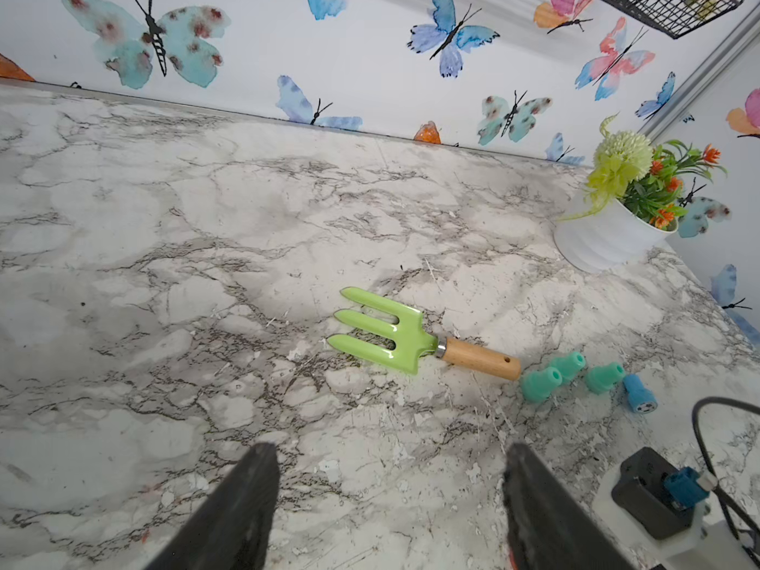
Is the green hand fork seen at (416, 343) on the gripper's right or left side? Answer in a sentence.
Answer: In the photo, the green hand fork seen at (416, 343) is found to the right of the gripper.
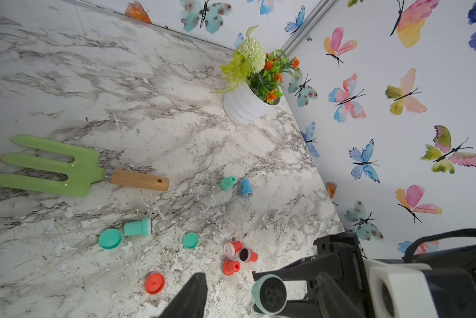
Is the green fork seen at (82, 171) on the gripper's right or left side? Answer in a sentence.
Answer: In the photo, the green fork seen at (82, 171) is found to the left of the gripper.
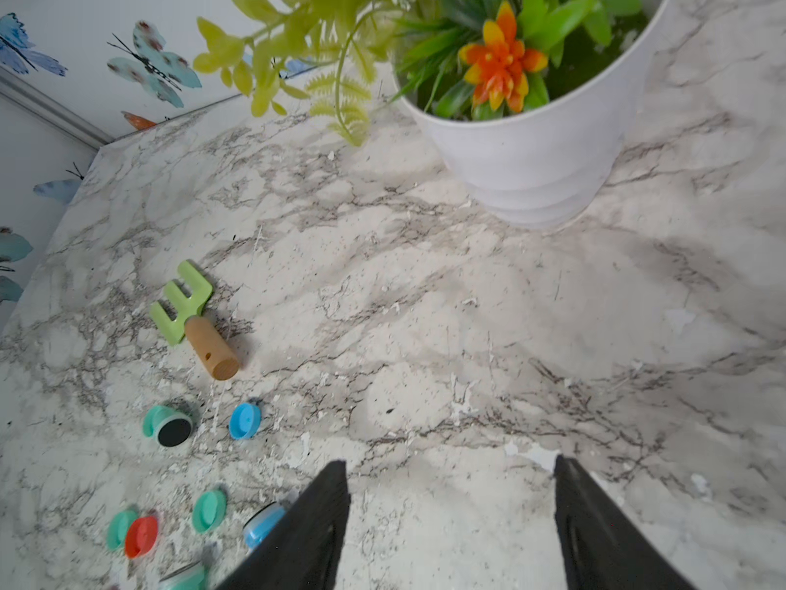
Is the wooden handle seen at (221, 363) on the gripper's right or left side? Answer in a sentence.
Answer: In the photo, the wooden handle seen at (221, 363) is found to the left of the gripper.
